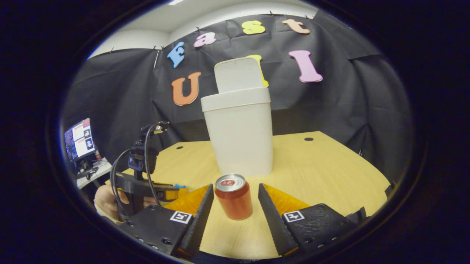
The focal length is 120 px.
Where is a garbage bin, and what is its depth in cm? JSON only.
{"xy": [240, 134], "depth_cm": 32.4}
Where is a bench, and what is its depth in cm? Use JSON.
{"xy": [330, 172], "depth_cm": 26.4}
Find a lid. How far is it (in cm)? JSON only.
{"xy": [238, 75], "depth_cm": 42.8}
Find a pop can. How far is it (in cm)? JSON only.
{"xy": [233, 196], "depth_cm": 16.6}
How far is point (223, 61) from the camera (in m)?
0.41
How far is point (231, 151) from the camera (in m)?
0.35
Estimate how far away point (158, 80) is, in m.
0.87
